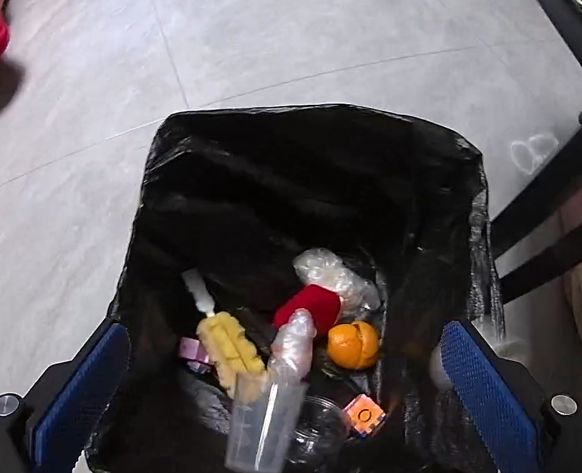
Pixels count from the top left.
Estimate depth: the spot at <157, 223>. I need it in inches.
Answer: 13.2 inches.
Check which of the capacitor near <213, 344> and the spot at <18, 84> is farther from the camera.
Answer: Not found.
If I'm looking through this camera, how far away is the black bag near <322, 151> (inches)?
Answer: 15.2 inches.
